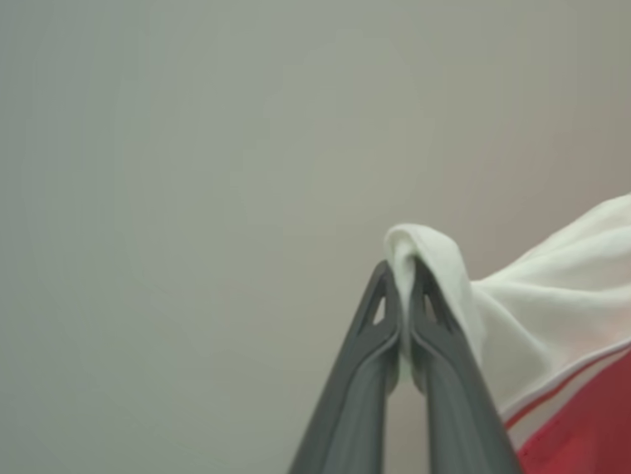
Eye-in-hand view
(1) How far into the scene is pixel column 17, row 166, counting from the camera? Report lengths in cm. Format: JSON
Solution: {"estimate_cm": 24.6}
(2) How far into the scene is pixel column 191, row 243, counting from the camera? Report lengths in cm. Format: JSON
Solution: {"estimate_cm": 25.6}
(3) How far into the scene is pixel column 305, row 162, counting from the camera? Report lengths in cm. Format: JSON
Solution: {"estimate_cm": 24.7}
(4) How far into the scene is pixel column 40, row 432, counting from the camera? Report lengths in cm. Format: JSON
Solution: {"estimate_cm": 28.6}
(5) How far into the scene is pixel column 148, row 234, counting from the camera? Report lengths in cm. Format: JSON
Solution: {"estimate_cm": 25.5}
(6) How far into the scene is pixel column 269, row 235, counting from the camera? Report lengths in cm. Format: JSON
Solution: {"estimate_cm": 25.8}
